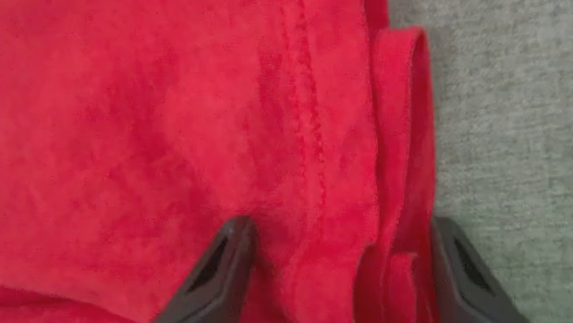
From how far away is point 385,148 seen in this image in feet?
0.30

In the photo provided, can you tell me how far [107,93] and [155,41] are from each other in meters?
0.02

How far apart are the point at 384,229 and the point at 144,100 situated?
0.06m

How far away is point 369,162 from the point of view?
0.09 meters

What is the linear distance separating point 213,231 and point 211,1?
5.2 centimetres

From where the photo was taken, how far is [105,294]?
4.37 inches

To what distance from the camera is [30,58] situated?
12.1cm

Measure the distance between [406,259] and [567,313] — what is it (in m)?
0.03

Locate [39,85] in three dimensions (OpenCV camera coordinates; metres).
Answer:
(-0.060, -0.018, 0.119)

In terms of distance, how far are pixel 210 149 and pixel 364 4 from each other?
0.152ft

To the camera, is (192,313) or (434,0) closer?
(192,313)

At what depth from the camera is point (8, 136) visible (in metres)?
0.12

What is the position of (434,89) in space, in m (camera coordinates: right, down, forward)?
(0.032, -0.016, 0.098)

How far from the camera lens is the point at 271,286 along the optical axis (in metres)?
0.10

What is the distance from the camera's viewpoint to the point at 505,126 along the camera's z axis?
3.61 inches

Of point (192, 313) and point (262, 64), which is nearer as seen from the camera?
point (192, 313)

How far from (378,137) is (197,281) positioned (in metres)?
0.04

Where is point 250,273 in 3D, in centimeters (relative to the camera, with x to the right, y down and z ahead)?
(-0.7, 2.4, 9.8)

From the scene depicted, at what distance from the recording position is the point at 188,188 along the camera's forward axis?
0.11 meters

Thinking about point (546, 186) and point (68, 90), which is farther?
point (68, 90)

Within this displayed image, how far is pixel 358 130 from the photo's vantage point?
0.09m
